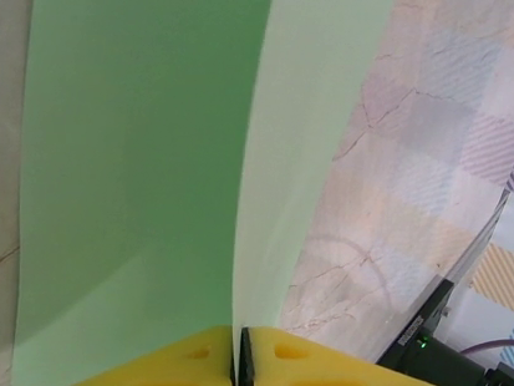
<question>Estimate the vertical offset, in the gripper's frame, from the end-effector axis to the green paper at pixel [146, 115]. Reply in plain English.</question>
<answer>The up/down offset of the green paper at pixel [146, 115] from the tool axis, in the gripper's frame, is 4.1 centimetres up.</answer>
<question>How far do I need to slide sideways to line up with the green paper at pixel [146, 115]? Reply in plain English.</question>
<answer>Roughly 1.8 centimetres left for the green paper at pixel [146, 115].</answer>
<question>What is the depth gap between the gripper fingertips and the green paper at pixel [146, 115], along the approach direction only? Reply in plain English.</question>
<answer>1.7 centimetres.</answer>
